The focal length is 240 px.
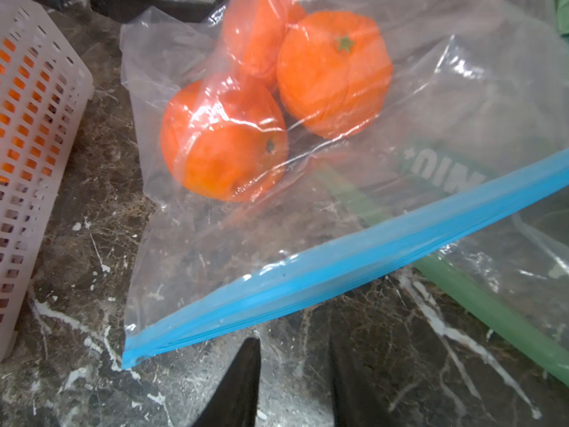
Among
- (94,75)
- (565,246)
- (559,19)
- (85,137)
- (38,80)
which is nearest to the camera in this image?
(565,246)

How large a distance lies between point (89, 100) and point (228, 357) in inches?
11.71

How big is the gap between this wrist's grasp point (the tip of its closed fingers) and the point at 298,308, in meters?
0.052

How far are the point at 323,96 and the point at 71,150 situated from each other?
0.274m

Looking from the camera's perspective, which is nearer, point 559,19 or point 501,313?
point 501,313

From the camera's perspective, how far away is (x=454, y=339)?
12.6 centimetres

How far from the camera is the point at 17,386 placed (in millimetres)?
196

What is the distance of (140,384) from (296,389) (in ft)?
0.362

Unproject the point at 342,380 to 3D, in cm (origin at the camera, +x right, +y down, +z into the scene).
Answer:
(1.7, 4.6, 6.9)

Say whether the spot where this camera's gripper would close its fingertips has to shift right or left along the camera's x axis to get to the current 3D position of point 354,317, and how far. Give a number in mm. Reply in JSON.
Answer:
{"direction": "right", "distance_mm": 38}

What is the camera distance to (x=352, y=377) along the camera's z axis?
0.070 metres

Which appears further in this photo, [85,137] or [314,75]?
[85,137]

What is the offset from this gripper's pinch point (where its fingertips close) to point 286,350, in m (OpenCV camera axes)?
(-0.003, 0.029, 0.053)

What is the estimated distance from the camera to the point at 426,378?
0.410ft

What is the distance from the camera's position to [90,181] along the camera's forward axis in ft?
0.783

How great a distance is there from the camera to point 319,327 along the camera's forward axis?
146mm

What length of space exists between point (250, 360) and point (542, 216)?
0.563 ft

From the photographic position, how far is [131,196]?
21.9 centimetres

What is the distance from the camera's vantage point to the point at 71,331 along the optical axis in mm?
197

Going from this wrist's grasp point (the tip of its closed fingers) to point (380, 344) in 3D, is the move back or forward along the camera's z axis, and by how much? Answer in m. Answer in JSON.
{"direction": "forward", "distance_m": 0.040}

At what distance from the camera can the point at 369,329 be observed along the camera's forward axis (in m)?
0.139

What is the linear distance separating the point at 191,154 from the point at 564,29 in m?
0.239

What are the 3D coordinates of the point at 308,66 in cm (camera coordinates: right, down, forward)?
(1.4, -7.7, 13.4)

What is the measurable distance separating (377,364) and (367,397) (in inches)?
3.28

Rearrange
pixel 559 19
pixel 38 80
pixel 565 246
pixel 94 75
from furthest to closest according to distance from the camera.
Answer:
pixel 94 75
pixel 38 80
pixel 559 19
pixel 565 246

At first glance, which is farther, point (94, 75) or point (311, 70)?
point (94, 75)

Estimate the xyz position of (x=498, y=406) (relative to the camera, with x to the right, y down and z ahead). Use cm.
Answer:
(10.7, 8.9, 11.4)
